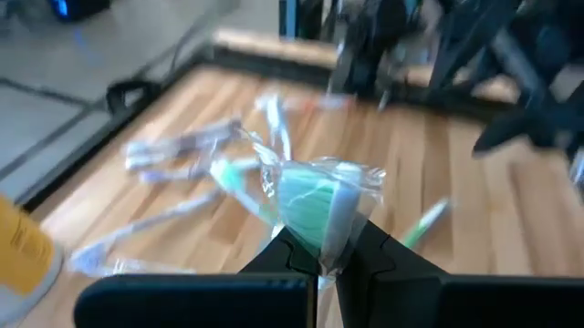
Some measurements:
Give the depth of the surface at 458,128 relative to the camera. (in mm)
The camera is 541 mm from the surface at 458,128.
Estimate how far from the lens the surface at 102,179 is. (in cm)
That's 43.2 cm.
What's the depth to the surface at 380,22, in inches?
Close to 18.8 in.
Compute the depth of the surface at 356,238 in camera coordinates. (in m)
Maybe 0.076 m.
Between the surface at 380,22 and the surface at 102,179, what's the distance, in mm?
~496 mm
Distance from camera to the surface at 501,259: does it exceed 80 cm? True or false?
False.
